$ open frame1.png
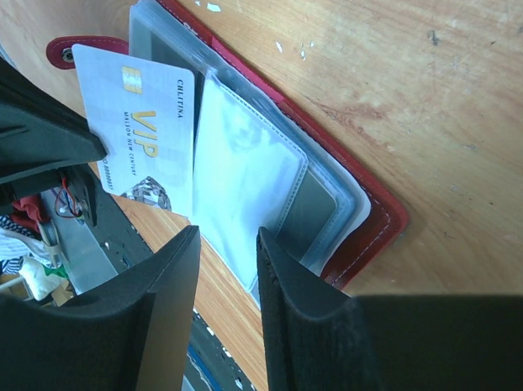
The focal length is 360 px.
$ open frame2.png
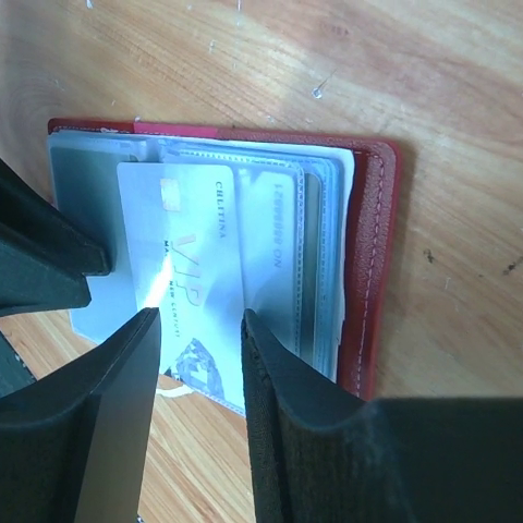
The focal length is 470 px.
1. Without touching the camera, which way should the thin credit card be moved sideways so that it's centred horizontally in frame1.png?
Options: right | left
right
